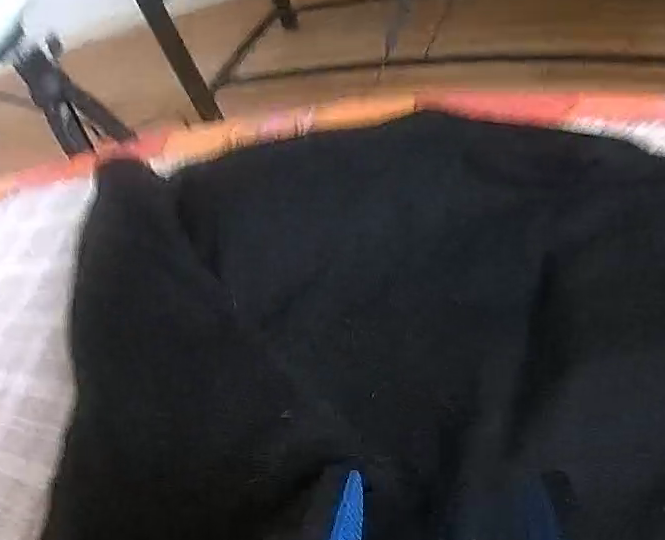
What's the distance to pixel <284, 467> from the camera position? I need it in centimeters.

16.9 centimeters

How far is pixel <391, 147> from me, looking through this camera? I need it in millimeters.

237 millimeters

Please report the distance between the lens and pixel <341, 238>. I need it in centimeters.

22.3 centimeters

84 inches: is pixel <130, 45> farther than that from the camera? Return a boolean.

false

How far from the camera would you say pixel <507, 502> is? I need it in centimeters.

14.5 centimeters

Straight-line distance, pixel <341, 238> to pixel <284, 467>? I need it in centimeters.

8.8 centimeters

